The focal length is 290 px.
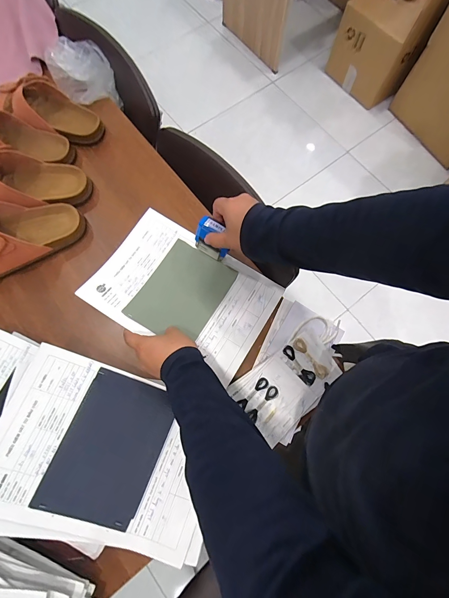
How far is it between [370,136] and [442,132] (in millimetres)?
325

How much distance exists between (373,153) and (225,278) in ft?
4.557

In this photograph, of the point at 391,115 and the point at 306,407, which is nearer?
the point at 306,407

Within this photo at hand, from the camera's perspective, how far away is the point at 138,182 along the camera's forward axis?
56.9cm

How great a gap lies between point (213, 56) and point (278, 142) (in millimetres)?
595

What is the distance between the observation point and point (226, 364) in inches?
18.74

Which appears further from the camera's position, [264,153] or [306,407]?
[264,153]

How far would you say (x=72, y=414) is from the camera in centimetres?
40.7

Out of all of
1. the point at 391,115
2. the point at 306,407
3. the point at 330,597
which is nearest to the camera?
the point at 330,597

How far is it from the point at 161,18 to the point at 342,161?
117.3 centimetres

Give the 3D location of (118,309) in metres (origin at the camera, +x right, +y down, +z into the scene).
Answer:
(-0.178, 0.017, 0.493)

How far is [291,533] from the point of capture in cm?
21.0

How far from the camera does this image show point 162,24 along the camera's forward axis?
1.503 metres

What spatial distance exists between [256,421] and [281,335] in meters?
0.141

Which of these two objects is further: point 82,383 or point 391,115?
point 391,115

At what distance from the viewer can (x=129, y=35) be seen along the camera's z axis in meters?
1.490

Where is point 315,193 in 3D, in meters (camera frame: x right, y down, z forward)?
(0.440, -0.509, 1.418)

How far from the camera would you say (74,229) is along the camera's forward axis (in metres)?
0.522

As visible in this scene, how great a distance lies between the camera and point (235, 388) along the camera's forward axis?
1.515 feet

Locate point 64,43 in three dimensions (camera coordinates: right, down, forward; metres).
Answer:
(-0.303, -0.484, 0.557)

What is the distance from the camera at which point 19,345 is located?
17.61 inches

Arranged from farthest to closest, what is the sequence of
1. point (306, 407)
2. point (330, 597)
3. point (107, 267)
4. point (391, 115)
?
point (391, 115), point (107, 267), point (306, 407), point (330, 597)

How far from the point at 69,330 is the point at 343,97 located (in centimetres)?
174.5
